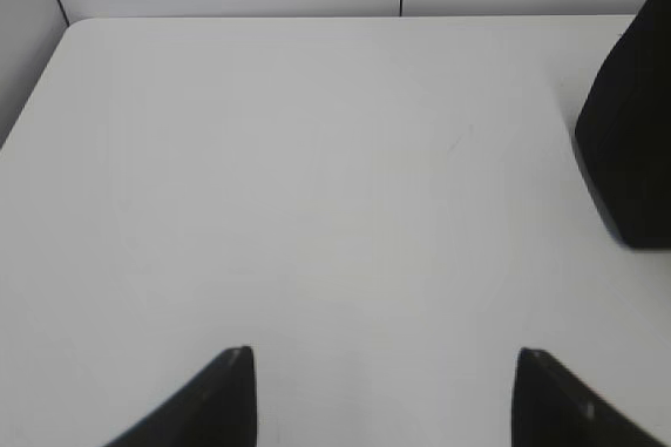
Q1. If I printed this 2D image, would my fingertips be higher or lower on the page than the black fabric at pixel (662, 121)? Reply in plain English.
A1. In the 2D image, the fingertips appear lower than the black fabric at pixel (662, 121).

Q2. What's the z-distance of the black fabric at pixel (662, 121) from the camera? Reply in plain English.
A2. The photo places the black fabric at pixel (662, 121) at a depth of 40.1cm.

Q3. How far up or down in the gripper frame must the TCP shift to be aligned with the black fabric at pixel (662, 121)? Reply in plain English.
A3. In the gripper frame, the black fabric at pixel (662, 121)'s up/down displacement from the approach line is 0.9cm up.

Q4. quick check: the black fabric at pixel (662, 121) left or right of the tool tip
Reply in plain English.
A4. To line up with the black fabric at pixel (662, 121), the gripper must shift right.

